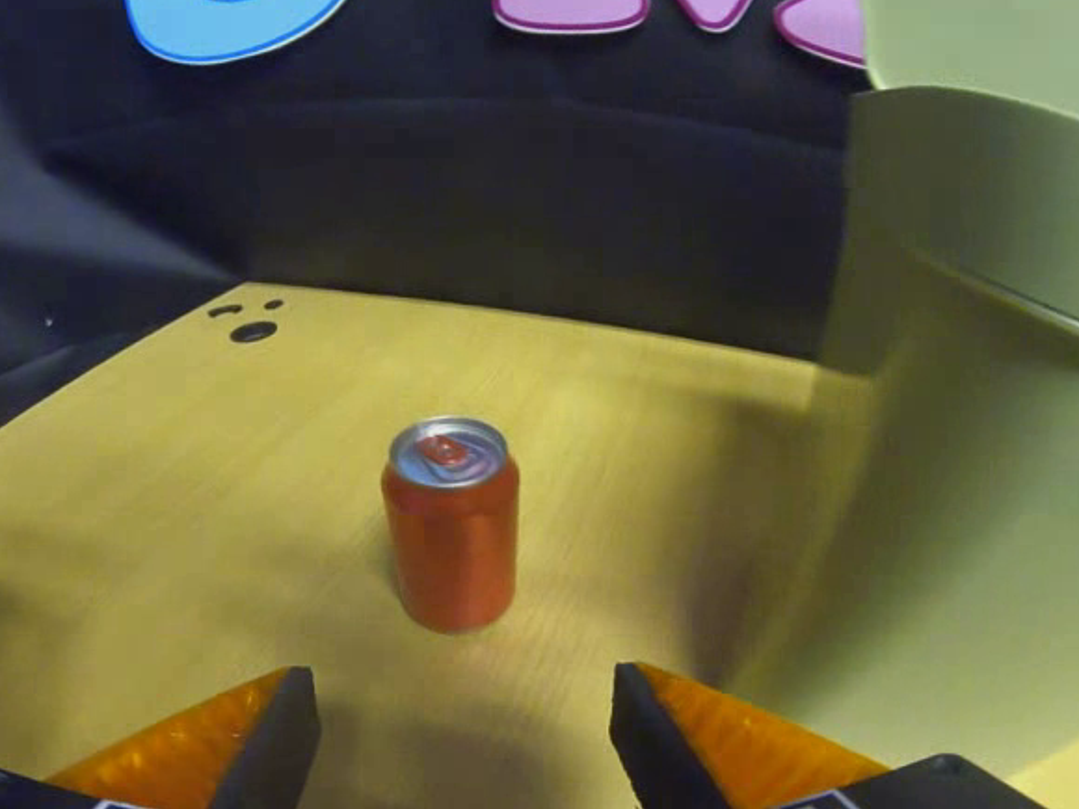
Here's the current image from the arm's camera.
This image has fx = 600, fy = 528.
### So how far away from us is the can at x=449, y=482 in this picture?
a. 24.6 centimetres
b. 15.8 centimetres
a.

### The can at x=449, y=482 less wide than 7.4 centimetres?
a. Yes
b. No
a.

